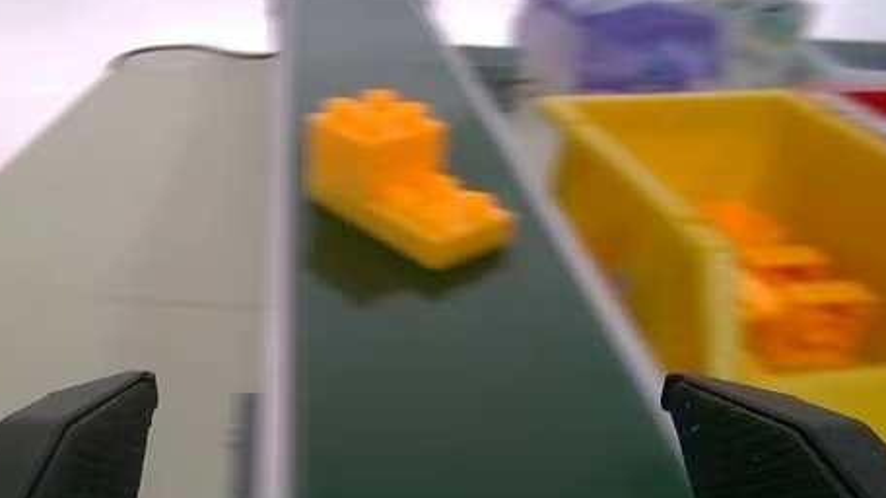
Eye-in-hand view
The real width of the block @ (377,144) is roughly 4 centimeters.
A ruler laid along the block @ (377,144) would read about 7 centimeters.
